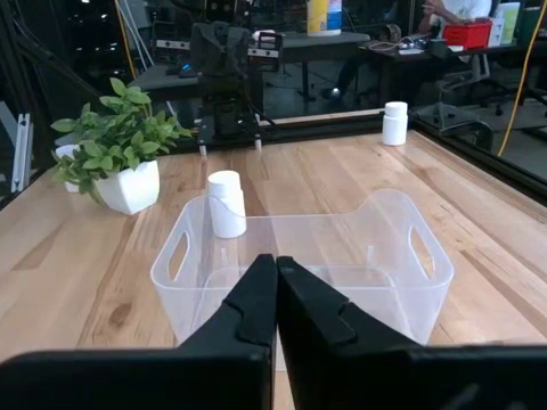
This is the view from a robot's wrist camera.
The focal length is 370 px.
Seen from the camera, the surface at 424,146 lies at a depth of 67 cm.
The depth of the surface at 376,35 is 308 cm.
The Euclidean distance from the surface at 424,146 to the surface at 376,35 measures 279 cm.
